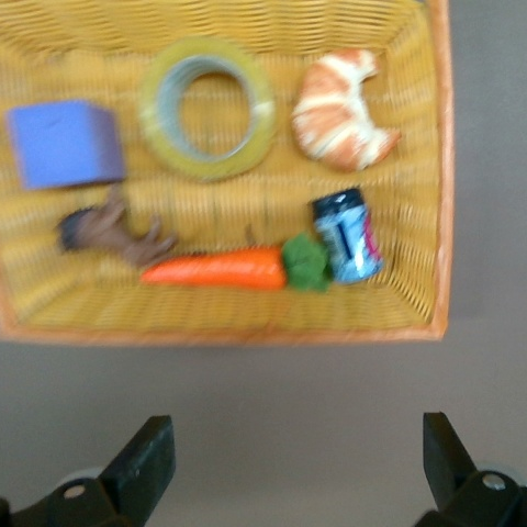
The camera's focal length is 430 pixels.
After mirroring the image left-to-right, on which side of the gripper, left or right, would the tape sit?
Right.

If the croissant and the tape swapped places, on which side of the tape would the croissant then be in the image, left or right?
Left.

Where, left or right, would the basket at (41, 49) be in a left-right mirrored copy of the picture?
Right.

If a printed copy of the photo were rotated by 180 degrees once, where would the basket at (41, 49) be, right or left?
Right.

